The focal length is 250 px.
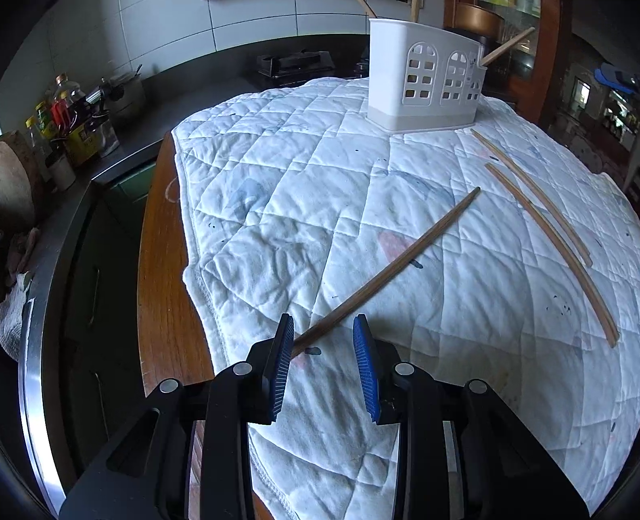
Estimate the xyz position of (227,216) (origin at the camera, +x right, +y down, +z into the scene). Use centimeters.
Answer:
(-7.6, -3.6, 19.2)

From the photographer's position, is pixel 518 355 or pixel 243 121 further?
pixel 243 121

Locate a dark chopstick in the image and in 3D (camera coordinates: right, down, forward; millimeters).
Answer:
[395,266], at (48, 4, 153)

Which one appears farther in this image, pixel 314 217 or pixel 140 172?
pixel 140 172

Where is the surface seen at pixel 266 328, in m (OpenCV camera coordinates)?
(-0.030, 0.038, 0.134)

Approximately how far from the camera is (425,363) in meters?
0.117

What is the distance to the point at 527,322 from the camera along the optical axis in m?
0.119

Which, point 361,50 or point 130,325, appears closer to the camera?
point 130,325

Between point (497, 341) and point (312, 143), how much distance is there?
0.823 ft

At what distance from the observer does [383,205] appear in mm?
187

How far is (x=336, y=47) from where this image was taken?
0.764 meters

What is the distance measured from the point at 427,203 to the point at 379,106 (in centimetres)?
15.5

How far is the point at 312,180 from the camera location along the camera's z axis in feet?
0.690

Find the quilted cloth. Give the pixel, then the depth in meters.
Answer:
(280,192), 0.204 meters

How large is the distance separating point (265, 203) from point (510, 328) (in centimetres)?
20.3

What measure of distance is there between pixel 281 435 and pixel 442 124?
14.55 inches

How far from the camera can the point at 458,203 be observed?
186mm

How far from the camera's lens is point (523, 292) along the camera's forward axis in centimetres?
13.2

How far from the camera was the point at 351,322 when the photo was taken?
13.5 cm
